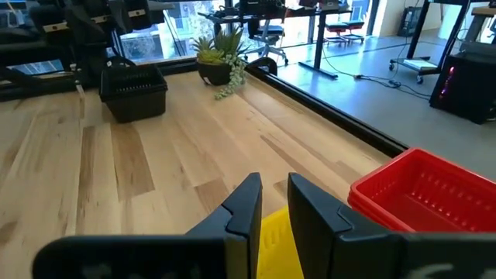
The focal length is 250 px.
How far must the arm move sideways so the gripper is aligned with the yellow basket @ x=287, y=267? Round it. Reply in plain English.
It's 2 cm right.

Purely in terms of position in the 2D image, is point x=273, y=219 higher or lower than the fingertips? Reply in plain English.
Point x=273, y=219 is lower in the 2D image.

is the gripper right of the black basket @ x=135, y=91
yes

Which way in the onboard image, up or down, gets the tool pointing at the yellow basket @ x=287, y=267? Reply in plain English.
Down from the camera's view.

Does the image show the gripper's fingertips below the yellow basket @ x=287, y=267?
No.

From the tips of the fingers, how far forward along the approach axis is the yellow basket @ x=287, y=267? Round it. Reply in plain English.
Roughly 7 cm ahead of the tips.

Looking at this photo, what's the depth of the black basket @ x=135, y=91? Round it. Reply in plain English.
Somewhere near 44 cm.

